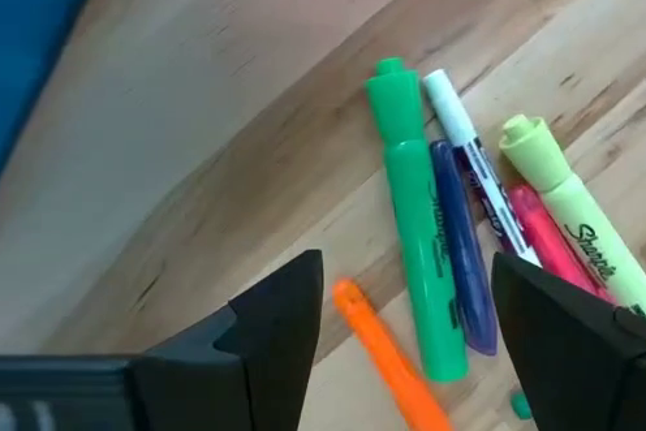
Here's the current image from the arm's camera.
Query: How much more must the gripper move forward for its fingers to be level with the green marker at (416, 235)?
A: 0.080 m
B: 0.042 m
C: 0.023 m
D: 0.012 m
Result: B
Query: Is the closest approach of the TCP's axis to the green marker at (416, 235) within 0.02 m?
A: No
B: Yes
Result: B
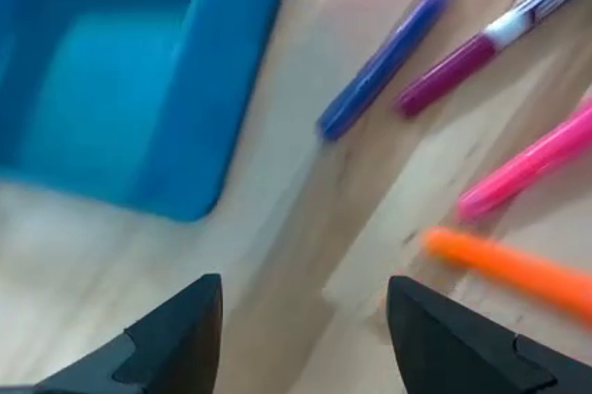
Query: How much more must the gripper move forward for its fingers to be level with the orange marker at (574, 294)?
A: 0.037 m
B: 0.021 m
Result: A
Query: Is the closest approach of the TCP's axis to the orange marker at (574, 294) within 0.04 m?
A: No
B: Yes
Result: A
